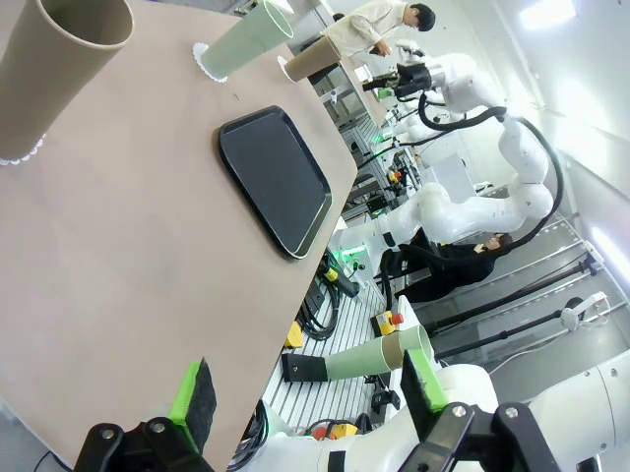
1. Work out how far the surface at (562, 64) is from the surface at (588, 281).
2.28 metres
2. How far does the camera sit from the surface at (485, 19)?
3.82 metres
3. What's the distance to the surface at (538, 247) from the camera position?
3.83 metres
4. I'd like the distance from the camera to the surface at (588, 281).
2.94 metres
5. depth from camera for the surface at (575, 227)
3.68 metres
